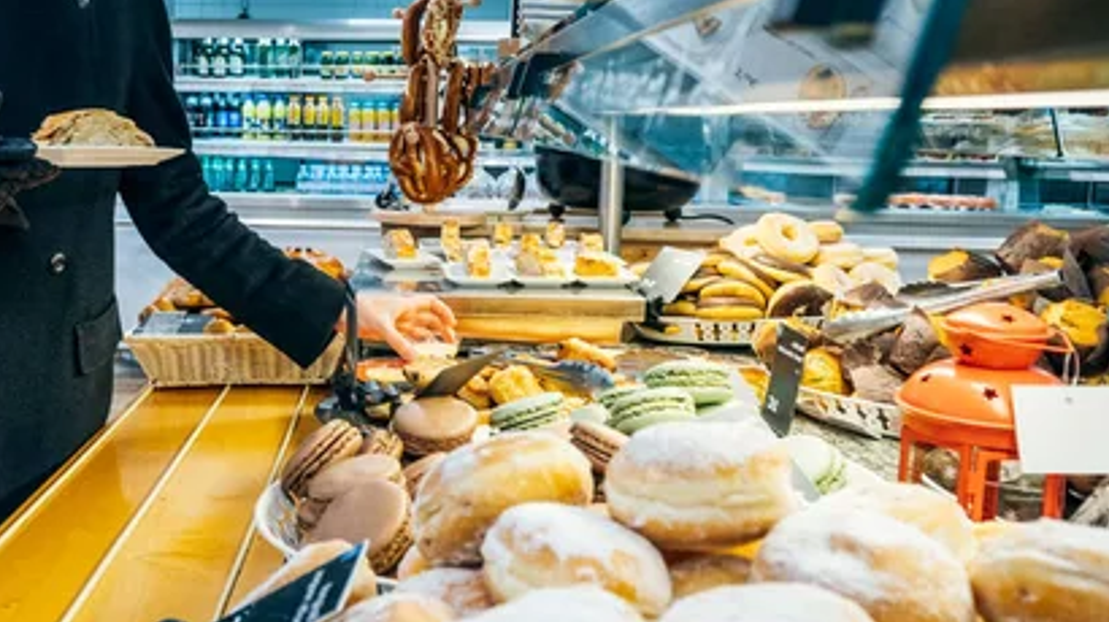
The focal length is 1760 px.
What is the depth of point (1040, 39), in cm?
59.4
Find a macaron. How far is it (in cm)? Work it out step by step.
Pixel: (369, 523)
Edges: (323, 515), (409, 528)
Size in the image = √((409 − 323)² + (528 − 515)²) = 87 px
Physical size ≈ 4.9 cm
Distance from the camera = focal length × physical size / size in the image = 1760 × 4.9 / 87 = 99.1 cm
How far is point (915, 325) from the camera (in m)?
1.348
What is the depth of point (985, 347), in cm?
109.0
